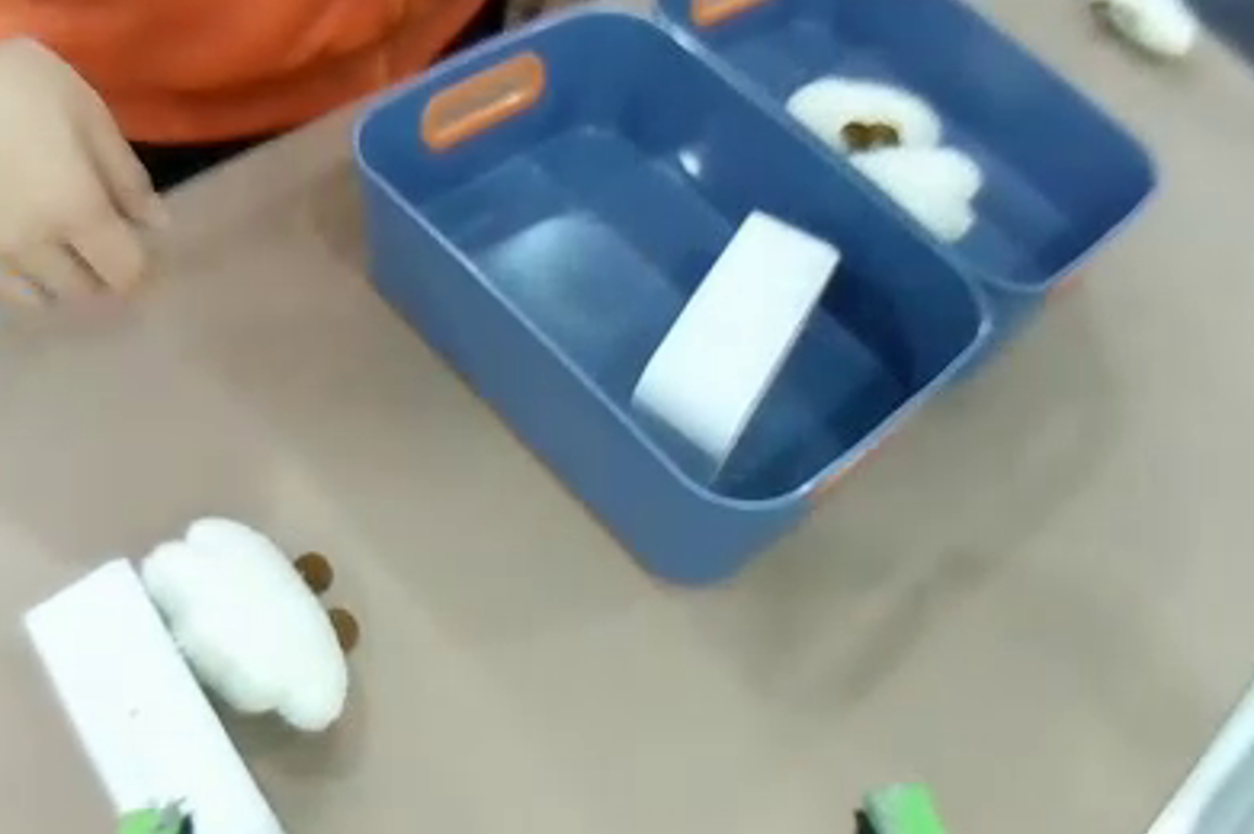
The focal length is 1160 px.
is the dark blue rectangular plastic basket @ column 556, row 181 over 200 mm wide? Yes.
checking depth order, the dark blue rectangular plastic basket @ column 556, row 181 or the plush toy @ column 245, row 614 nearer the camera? The plush toy.
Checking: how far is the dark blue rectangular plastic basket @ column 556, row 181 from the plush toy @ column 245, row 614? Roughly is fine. About 321 mm.
